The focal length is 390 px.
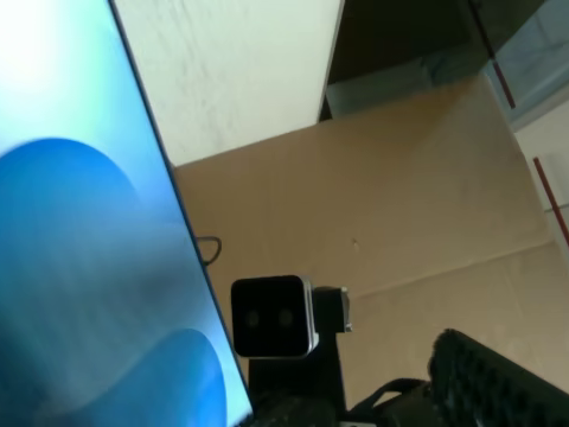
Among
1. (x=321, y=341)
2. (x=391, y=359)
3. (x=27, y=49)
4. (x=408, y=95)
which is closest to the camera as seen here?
(x=27, y=49)

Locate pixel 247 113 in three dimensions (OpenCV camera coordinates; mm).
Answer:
(-74, -196, 751)

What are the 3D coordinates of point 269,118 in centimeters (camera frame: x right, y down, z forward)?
(-3.2, -19.9, 80.5)

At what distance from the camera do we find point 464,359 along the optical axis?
0.288ft

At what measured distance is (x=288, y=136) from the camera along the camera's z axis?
893 mm

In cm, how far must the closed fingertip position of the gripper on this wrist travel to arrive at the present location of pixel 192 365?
1.7

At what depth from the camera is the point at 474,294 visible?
830 mm

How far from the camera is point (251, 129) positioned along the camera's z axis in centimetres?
83.1

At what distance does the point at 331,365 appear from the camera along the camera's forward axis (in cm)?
19.5

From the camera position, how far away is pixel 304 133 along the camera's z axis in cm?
89.2

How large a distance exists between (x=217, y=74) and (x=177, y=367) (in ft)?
1.883

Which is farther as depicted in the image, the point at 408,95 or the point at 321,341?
the point at 408,95

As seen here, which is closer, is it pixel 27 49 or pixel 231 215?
pixel 27 49

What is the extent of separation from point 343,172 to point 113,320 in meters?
0.827

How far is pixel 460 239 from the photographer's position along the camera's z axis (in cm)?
84.4

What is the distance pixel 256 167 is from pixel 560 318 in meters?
0.711

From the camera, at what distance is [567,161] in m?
2.513

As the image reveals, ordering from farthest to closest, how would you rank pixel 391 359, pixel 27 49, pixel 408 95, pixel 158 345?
pixel 408 95, pixel 391 359, pixel 158 345, pixel 27 49

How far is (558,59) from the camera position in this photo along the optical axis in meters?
1.357

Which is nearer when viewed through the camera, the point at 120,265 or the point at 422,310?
the point at 120,265

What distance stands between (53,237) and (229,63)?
57.3cm

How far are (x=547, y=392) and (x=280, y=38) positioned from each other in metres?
0.572

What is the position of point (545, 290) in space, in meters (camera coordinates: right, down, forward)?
(0.542, 0.159, 0.825)

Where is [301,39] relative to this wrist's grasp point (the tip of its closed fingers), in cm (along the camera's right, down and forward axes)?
(3.2, -29.6, 48.7)

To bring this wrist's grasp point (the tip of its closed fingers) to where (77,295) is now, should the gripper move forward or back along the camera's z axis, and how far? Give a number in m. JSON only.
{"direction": "back", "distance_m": 0.032}

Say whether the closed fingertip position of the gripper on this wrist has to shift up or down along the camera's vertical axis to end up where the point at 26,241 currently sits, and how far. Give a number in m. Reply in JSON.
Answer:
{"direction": "up", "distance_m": 0.030}
